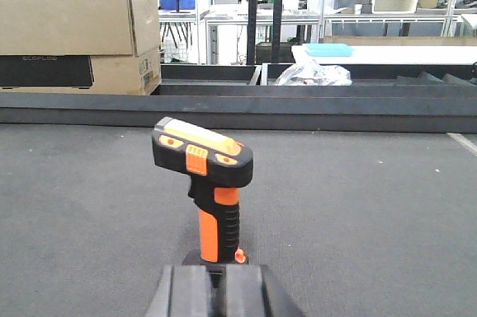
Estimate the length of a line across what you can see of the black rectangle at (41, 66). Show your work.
True size ~ 7.3 cm
Edge pixels: (41, 55), (41, 86)
Size in the image = 86 - 55 = 31 px
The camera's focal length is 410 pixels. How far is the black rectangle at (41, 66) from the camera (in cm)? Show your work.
Distance from the camera = focal length * true size / size in the image = 410 * 7.3 / 31 = 96.5 cm
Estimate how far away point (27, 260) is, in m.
0.52
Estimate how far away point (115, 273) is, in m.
0.49
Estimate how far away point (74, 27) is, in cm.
92.5
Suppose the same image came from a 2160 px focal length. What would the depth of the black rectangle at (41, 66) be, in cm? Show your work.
Distance from the camera = focal length * true size / size in the image = 2160 * 7.3 / 31 = 508.6 cm
